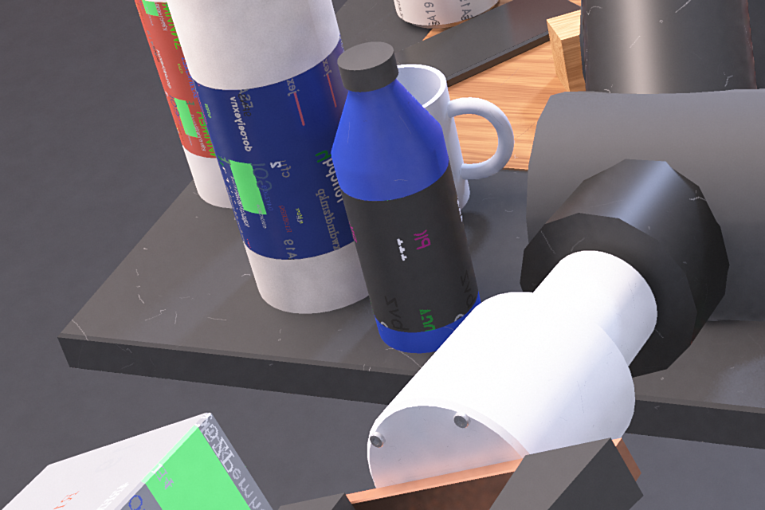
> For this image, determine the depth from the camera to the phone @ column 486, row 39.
1181 millimetres
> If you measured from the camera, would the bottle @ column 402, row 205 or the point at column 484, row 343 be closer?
The point at column 484, row 343
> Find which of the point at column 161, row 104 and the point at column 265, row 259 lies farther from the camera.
The point at column 161, row 104
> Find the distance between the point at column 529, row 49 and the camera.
1168 millimetres
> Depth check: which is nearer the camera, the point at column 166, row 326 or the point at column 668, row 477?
The point at column 166, row 326
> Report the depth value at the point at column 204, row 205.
1090 millimetres
